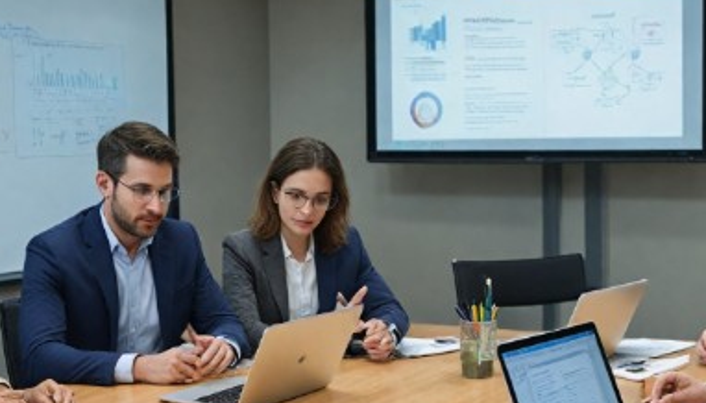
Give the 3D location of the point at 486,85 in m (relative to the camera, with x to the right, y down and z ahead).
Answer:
(0.58, -0.50, 5.11)

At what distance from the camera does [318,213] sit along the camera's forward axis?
3.48 metres

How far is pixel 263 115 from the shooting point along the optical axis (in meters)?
5.92

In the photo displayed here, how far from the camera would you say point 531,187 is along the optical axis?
5315 millimetres

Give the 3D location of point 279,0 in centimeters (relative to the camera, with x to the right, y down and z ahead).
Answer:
(-36, -99, 589)

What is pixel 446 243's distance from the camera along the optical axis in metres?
5.57

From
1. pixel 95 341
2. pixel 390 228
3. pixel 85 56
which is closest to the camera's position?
pixel 95 341

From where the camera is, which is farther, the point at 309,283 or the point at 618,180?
the point at 618,180

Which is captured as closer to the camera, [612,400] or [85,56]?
[612,400]

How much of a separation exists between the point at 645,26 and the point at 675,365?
83.4 inches

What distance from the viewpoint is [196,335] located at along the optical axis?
309 cm

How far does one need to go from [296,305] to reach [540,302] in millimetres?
966

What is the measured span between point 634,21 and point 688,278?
3.68 feet

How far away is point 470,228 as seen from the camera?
5484mm

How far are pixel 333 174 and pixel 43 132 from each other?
1.55 meters

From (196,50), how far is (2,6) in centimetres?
123

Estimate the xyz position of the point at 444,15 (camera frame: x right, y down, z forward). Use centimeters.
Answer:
(40, -81, 516)

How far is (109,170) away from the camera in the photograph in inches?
123

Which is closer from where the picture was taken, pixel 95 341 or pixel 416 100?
pixel 95 341

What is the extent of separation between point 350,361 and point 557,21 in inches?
91.2

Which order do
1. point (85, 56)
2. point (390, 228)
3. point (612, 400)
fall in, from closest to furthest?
point (612, 400)
point (85, 56)
point (390, 228)

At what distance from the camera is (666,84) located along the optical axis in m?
4.77

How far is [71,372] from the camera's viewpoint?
2814mm
